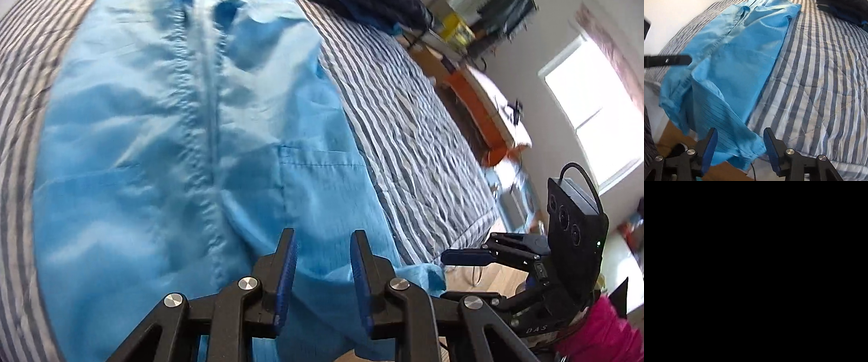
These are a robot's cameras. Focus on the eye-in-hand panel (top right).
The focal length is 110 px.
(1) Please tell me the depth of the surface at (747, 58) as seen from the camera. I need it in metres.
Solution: 0.227
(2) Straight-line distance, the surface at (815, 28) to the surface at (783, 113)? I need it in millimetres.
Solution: 280
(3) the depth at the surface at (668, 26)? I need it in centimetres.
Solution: 46.8
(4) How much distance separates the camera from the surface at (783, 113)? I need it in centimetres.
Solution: 16.7
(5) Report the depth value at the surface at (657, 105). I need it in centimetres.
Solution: 53.6
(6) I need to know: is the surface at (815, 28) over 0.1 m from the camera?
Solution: yep
